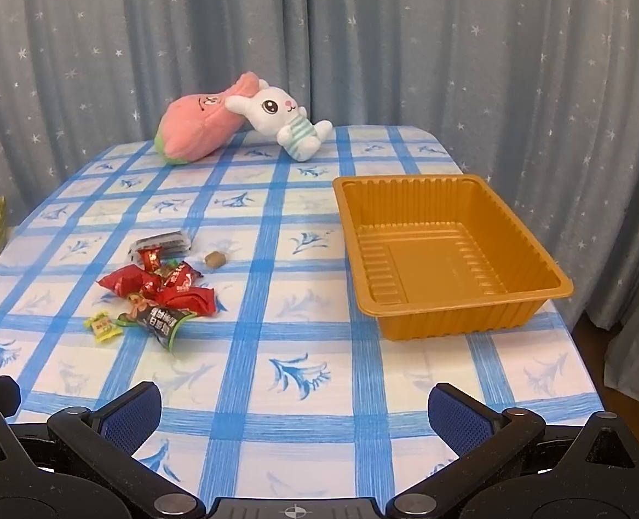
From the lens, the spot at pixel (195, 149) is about 72.9 centimeters away.
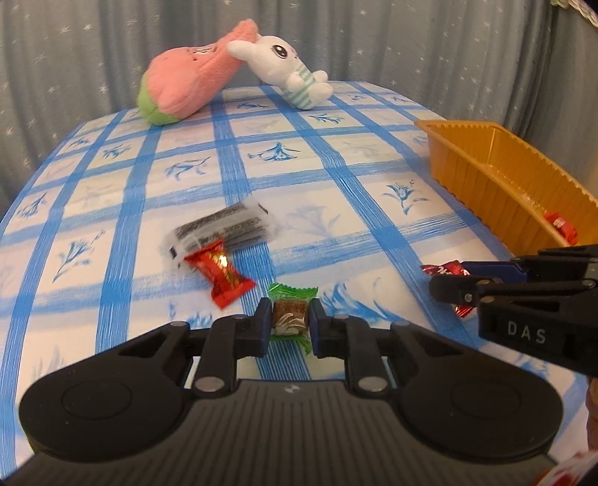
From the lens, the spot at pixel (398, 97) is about 56.8 centimeters away.
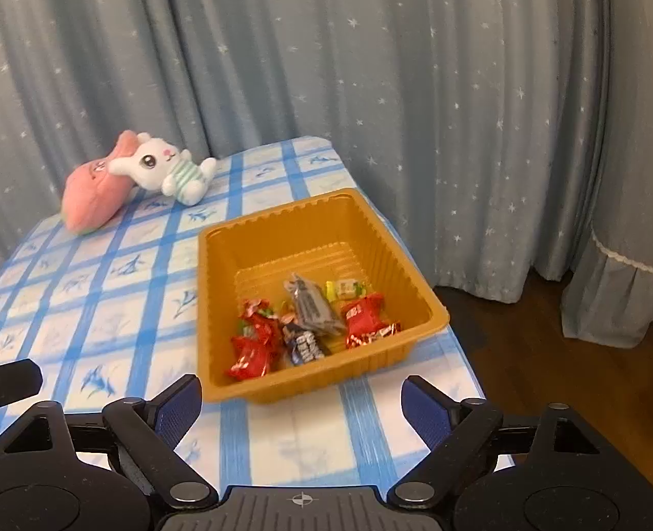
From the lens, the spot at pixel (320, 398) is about 33.5 centimeters away.
